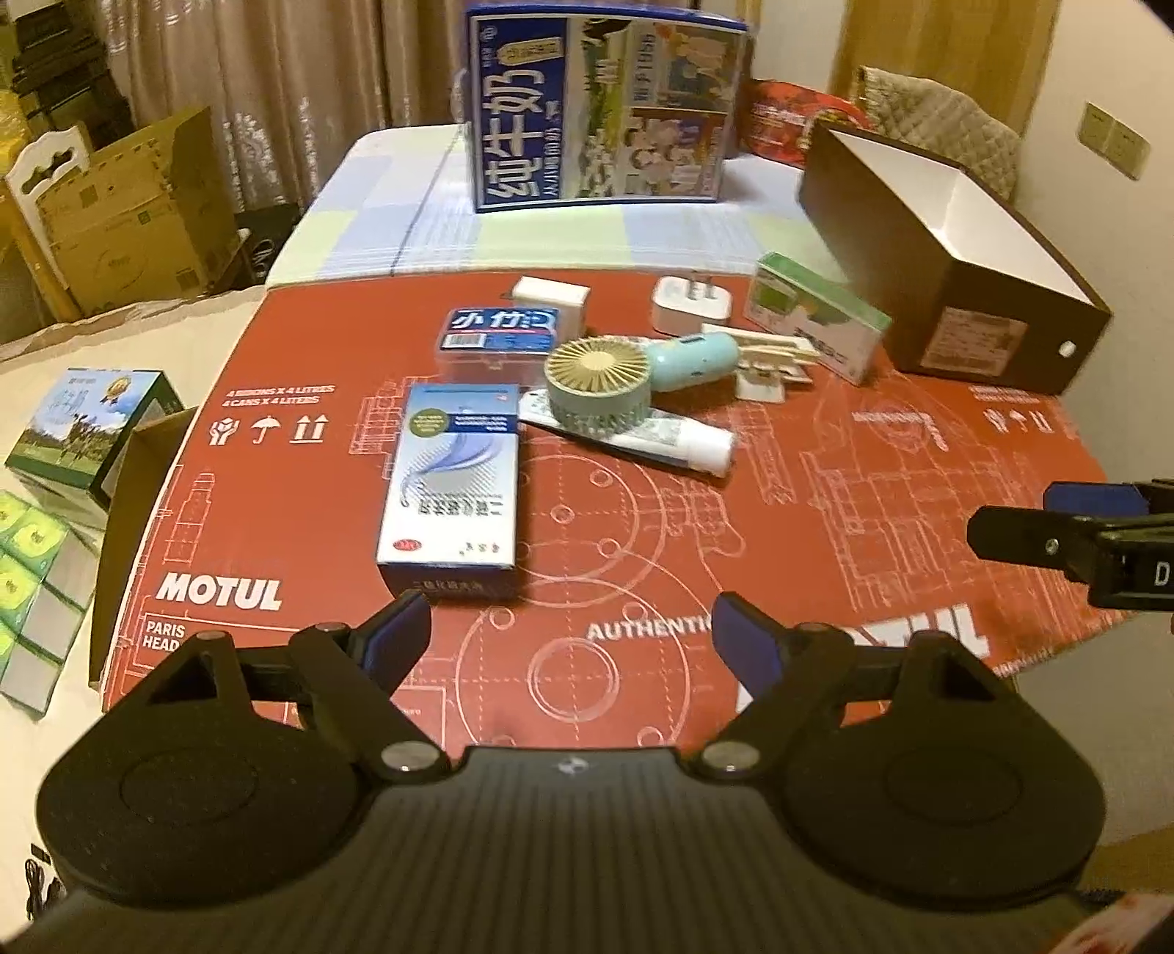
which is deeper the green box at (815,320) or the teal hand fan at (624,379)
My answer is the green box.
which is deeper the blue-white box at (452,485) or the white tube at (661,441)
My answer is the white tube.
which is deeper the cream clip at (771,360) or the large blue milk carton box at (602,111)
My answer is the large blue milk carton box.
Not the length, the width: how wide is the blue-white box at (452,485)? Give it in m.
0.065m wide.
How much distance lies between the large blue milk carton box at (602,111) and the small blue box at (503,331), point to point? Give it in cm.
I'd say 29.1cm.
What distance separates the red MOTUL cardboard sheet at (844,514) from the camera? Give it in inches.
Maybe 12.3in.
